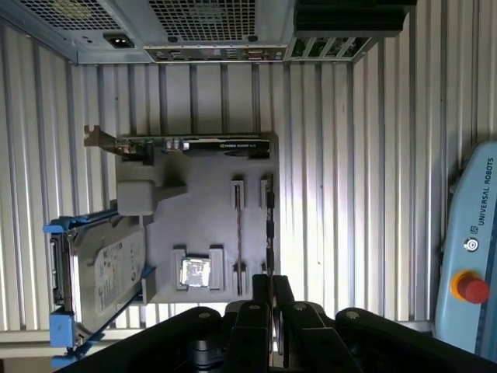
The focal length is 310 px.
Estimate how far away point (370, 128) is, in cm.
38.7
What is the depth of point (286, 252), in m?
0.398
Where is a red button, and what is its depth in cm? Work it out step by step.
Pixel: (474, 289)
Edge pixels: (467, 301), (478, 278)
Span in the image = sqrt((478 - 467)^2 + (301 - 278)^2) = 25 px
Physical span: about 2.8 cm
Depth = focal length * physical span / span in the image = 310 * 2.8 / 25 = 34.7 cm
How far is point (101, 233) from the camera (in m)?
0.285
